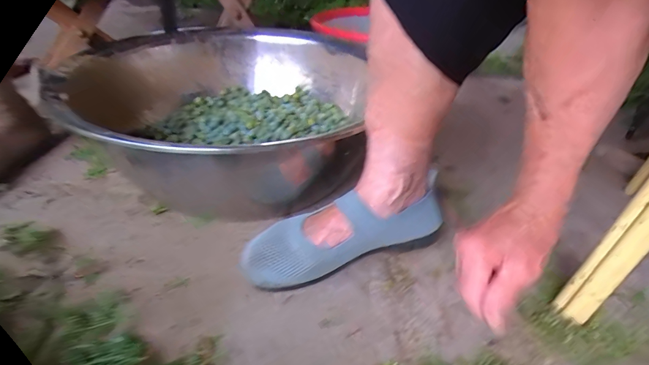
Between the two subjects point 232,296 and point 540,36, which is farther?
point 232,296

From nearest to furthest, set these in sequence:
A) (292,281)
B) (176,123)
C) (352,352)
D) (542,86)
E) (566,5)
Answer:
(566,5) → (542,86) → (352,352) → (292,281) → (176,123)

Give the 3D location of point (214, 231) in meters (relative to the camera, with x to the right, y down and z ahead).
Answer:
(-0.137, 0.061, 0.459)

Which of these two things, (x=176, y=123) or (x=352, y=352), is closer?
(x=352, y=352)

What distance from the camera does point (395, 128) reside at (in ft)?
1.157

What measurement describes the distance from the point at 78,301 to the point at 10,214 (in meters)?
0.188

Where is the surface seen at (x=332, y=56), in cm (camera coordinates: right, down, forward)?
(1.3, -21.8, 63.9)

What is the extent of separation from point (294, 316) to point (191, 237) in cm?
16.5

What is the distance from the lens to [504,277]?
30.1 cm

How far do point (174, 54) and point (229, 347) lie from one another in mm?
505

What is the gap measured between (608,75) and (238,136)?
1.332 feet

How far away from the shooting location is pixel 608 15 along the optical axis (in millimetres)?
257

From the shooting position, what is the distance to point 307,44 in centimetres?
64.9

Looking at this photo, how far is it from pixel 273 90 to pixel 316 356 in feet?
1.712

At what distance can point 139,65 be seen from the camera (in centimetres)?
60.2

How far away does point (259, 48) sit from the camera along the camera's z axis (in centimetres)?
67.1

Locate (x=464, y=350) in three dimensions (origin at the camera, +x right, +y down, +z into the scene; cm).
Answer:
(13.2, 15.8, 34.8)

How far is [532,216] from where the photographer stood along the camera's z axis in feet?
1.005

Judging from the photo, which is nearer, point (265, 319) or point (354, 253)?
point (265, 319)

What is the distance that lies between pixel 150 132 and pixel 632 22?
58.9 centimetres

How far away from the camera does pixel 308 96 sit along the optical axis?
0.690 metres

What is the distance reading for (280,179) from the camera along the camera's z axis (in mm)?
422

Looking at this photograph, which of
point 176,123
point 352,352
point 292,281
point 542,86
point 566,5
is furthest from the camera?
point 176,123
